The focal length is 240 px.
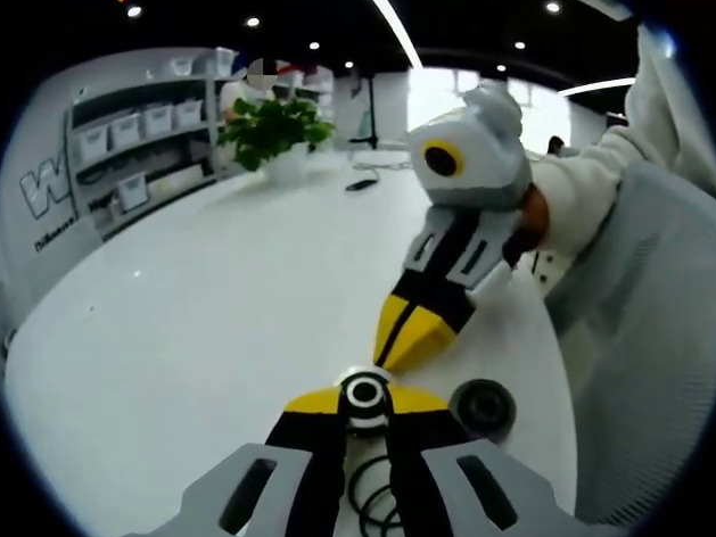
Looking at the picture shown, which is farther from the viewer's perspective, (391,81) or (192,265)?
(391,81)

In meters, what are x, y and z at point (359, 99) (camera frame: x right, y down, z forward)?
(0.009, -3.581, 4.229)

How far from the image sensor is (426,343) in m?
0.13

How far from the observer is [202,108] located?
158.1 centimetres

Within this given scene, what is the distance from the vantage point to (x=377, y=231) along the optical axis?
0.34 metres

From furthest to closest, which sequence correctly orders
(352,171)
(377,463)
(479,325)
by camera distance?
(352,171) > (479,325) > (377,463)

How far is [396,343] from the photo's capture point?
0.448 feet

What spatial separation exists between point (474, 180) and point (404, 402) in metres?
0.13

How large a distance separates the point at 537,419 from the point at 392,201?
43.8 centimetres

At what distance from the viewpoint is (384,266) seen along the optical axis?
26.2cm

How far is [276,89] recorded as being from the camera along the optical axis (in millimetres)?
2575

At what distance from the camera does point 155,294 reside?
23.5 centimetres

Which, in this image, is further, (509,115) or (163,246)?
(163,246)

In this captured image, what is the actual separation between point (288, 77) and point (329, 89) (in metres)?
1.24

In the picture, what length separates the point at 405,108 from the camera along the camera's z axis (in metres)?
4.21

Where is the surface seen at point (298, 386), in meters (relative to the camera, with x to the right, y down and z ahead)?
(-0.039, 0.077, 0.142)

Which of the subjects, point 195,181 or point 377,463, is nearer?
point 377,463

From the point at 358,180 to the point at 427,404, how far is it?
26.59 inches

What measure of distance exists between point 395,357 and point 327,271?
0.483 ft

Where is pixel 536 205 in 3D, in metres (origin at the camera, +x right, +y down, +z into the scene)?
(0.129, -0.047, 0.136)

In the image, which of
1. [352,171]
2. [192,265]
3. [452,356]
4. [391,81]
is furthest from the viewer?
[391,81]

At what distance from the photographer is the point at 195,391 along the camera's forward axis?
130 millimetres

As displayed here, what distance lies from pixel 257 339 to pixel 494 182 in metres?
0.20
